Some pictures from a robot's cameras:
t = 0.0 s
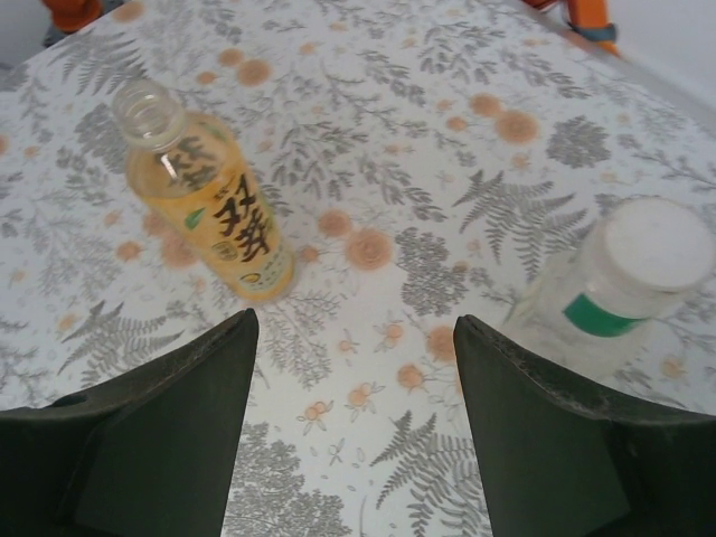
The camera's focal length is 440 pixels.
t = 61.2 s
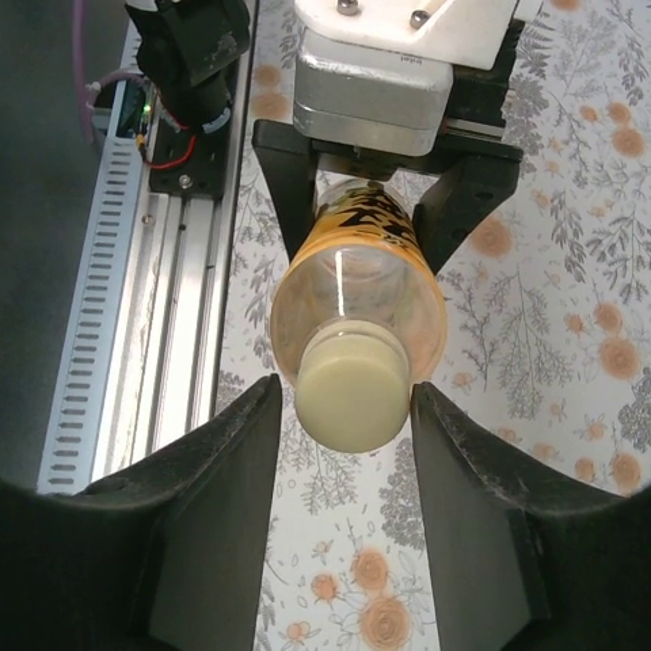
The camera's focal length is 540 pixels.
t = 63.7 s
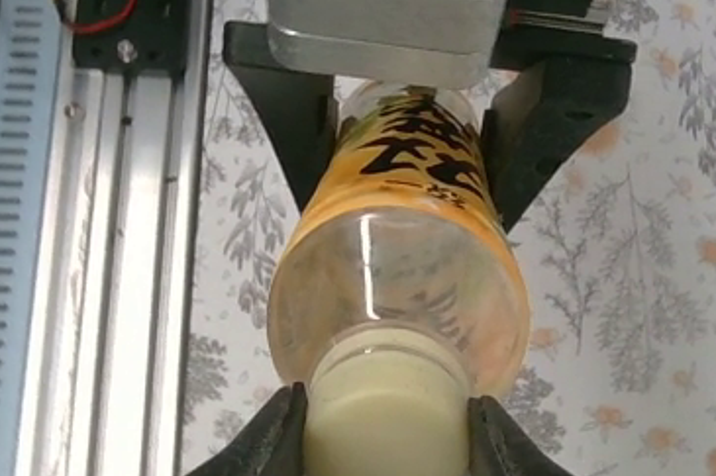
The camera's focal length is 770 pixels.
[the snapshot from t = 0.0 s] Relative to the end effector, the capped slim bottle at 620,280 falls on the right.
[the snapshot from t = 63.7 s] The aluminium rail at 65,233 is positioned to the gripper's left.
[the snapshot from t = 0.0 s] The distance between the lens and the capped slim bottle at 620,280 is 16.1 cm.
